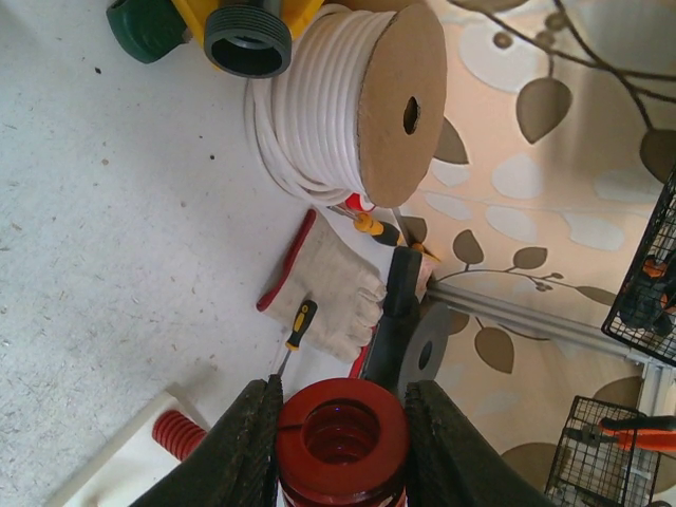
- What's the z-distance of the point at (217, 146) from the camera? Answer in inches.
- roughly 14.0 in
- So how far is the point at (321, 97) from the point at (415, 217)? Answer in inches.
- roughly 15.5 in
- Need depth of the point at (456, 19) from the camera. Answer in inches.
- roughly 14.6 in
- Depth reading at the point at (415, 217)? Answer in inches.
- roughly 27.1 in
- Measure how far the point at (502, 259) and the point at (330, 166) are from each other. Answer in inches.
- roughly 16.1 in
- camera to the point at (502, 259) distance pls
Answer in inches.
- roughly 26.1 in
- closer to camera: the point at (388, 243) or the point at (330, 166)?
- the point at (330, 166)
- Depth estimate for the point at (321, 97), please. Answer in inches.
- roughly 12.7 in
